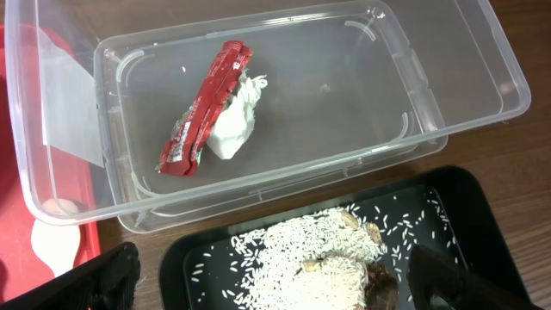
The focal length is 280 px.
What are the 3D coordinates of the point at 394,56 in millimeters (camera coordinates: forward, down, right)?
(303, -106, 133)

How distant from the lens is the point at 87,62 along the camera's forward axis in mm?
234

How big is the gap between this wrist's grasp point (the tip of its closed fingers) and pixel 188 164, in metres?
0.127

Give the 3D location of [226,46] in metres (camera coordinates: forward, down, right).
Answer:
(0.250, -0.096, -0.041)

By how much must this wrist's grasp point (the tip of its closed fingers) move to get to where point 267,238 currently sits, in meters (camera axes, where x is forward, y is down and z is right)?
(0.143, 0.037, -0.005)

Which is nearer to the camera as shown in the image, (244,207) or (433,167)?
(244,207)

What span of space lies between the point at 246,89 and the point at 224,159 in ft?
0.205

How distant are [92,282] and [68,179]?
4.62 inches

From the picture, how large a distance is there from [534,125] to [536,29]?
0.445ft

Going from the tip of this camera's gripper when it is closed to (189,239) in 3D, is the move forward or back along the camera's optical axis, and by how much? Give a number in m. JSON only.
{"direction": "forward", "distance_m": 0.120}

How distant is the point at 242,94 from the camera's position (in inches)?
9.25

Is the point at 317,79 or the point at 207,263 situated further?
the point at 317,79

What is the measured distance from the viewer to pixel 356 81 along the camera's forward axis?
0.292m

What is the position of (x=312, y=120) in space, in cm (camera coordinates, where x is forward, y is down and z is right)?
(27.4, -3.3, 3.9)

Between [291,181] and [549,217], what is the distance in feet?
0.870

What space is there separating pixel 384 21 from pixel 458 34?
0.099 metres

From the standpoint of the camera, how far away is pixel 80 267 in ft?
0.237

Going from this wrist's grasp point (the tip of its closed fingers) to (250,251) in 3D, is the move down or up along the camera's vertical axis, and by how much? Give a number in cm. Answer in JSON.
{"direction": "down", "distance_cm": 4.7}

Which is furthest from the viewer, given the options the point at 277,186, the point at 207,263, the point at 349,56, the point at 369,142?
the point at 349,56

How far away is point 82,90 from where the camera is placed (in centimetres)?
20.9

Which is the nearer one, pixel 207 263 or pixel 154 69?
pixel 207 263

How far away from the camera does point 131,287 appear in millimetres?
90

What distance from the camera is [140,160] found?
241 millimetres

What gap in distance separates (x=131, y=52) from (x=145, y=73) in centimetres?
2.6

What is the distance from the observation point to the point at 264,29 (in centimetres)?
29.4

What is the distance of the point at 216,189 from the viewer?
15.0 centimetres

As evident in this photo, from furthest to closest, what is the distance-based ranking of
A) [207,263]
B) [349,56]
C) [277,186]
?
[349,56] → [277,186] → [207,263]
